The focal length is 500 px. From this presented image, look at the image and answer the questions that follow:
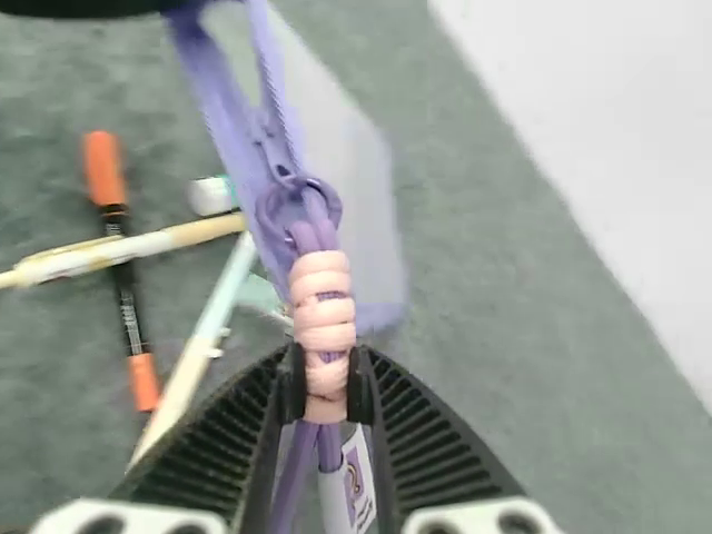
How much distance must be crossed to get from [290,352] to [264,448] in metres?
0.027

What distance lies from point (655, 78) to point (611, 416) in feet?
0.951

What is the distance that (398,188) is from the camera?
0.370 metres

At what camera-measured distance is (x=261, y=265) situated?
0.934 ft

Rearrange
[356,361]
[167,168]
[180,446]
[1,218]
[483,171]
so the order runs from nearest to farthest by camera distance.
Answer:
[180,446] < [356,361] < [1,218] < [167,168] < [483,171]

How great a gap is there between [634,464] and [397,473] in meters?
0.437

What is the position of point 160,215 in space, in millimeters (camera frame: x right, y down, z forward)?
(-106, -27, 259)

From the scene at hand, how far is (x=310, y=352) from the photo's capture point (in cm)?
11.8

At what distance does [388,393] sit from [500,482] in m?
0.031

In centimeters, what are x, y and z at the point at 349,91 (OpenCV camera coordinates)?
(-1.3, -13.0, 37.2)

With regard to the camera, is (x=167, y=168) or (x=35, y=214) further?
(x=167, y=168)

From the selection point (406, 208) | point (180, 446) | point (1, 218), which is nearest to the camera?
point (180, 446)

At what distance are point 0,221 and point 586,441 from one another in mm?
416

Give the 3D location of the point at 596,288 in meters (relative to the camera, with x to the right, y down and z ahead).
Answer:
(0.224, 0.020, 0.491)

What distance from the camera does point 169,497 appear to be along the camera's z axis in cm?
7.5

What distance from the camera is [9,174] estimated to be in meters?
0.224

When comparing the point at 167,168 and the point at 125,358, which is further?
the point at 167,168

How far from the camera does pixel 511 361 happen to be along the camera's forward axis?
383 millimetres

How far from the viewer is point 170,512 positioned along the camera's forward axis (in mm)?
69

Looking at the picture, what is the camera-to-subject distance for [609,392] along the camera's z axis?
0.446 metres

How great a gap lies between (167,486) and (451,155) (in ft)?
1.246

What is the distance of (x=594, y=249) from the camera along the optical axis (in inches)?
20.14
